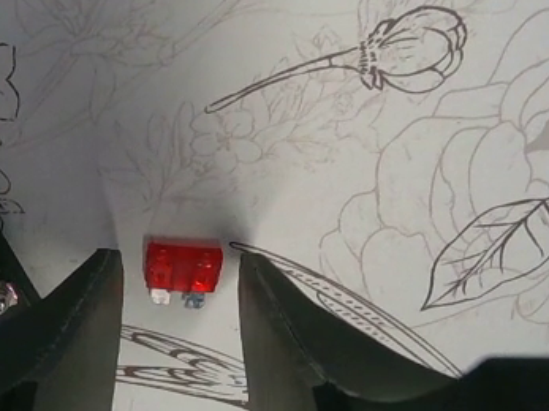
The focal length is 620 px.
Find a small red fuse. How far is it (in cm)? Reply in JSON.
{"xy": [182, 266], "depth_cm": 15.4}
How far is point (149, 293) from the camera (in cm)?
16.2
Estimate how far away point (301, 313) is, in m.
0.100
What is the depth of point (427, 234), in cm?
15.4
